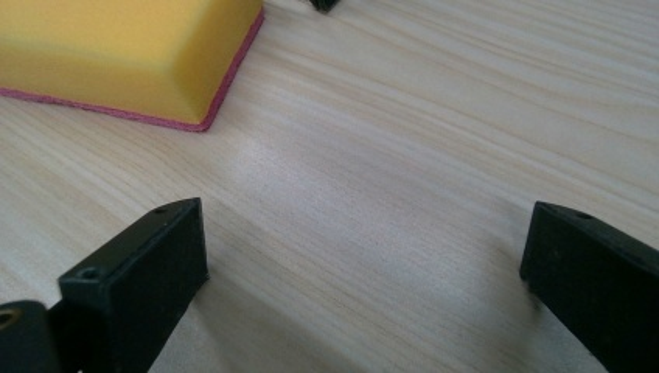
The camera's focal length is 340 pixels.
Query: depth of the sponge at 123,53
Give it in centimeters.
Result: 10.1cm from the camera.
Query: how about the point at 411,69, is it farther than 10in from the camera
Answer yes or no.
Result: no
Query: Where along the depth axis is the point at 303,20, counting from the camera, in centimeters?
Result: Its depth is about 14.8cm.
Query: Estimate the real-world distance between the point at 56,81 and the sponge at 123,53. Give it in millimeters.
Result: Around 34mm.
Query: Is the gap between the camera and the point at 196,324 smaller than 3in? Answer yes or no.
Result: no
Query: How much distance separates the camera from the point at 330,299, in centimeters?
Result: Estimated at 9.6cm.
